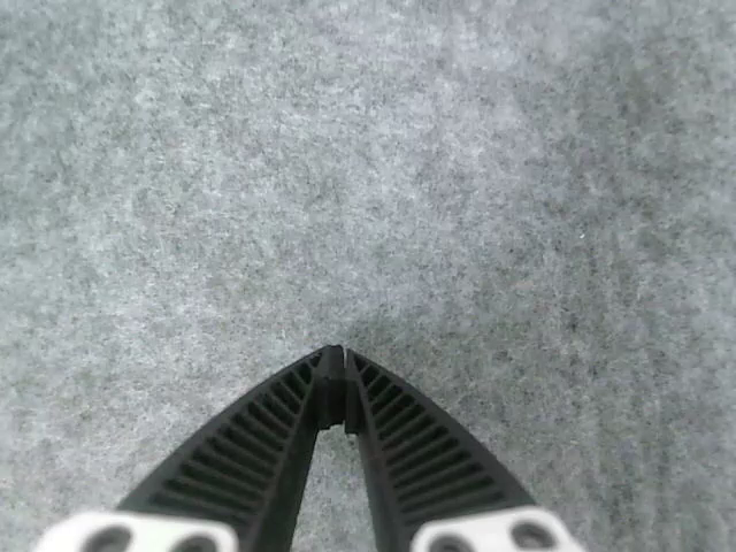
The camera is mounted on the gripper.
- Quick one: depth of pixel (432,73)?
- Roughly 14.9 cm from the viewpoint.
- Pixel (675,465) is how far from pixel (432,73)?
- Roughly 12.5 cm.
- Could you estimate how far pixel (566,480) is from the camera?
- About 13.5 cm from the camera.
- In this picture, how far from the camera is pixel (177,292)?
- It's roughly 14.3 cm from the lens.
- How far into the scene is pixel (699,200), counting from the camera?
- Approximately 14.3 cm.
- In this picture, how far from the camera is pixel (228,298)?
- The camera is 14.3 cm from pixel (228,298).
